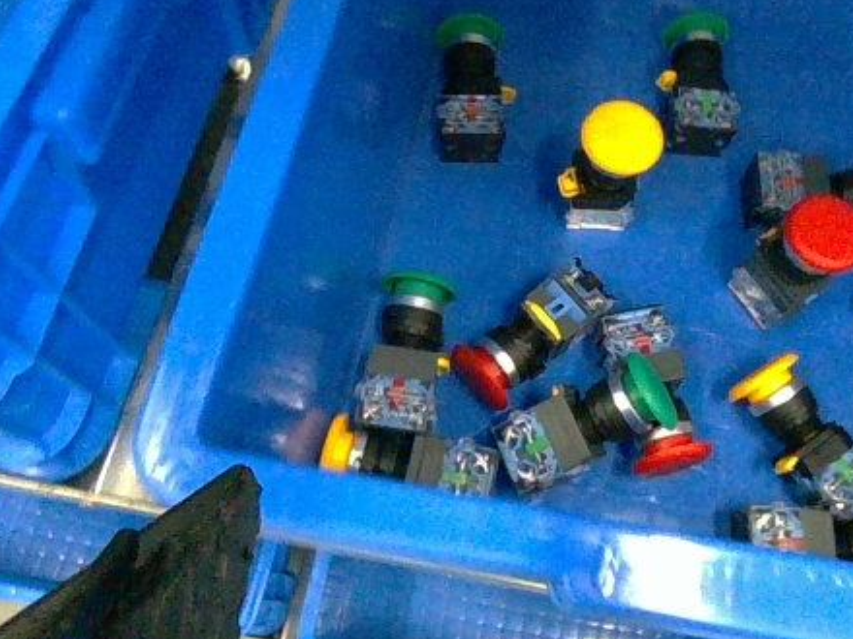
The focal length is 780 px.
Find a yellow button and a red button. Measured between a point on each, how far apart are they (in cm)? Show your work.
Yellow button: pixel (619, 138), depth ≈ 35.3 cm
Red button: pixel (826, 239), depth ≈ 34.3 cm
Gap across the image ≈ 10.2 cm
Depth gap = 35.3 - 34.3 = 1.0 cm
Straight-line distance = sqrt(gap across the image^2 + depth gap^2) = sqrt(10.2^2 + 1.0^2) = 10.2 cm
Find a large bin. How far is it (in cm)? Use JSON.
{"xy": [72, 2], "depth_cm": 26.1}
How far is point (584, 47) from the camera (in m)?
0.465
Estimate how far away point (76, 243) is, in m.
0.288
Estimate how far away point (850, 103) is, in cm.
46.4
